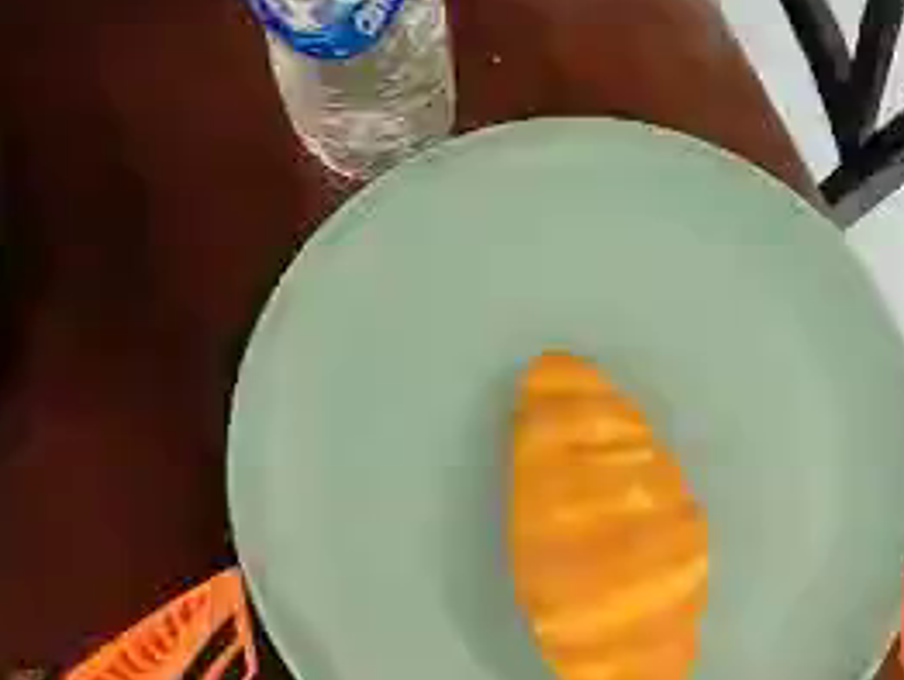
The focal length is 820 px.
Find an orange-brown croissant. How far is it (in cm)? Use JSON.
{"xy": [605, 519], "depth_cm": 27.1}
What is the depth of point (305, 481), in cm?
29.4
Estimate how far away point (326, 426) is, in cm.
29.9
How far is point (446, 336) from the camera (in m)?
0.314
